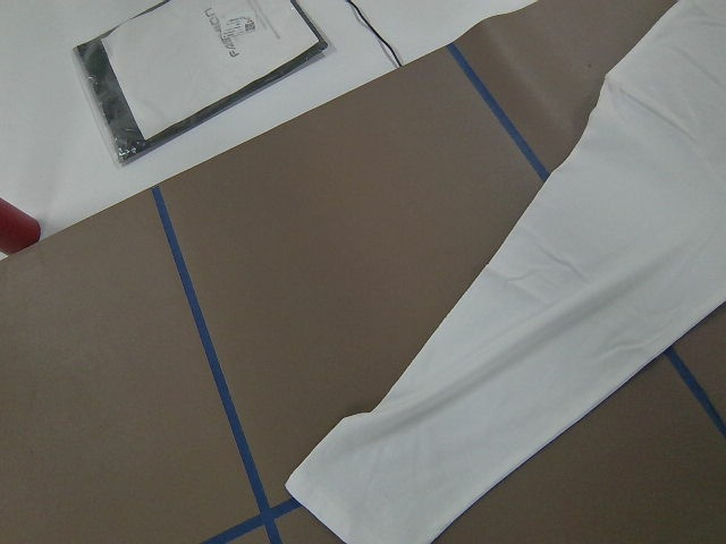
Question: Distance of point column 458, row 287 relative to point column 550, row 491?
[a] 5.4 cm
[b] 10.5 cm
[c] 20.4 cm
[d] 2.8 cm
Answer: c

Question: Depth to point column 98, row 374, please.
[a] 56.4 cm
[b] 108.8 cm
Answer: a

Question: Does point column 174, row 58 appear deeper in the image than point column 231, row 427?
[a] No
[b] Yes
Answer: b

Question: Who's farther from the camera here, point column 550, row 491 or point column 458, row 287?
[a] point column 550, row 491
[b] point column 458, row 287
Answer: b

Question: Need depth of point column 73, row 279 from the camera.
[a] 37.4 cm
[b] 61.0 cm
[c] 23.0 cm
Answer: b

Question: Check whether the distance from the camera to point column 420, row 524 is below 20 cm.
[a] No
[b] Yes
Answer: a

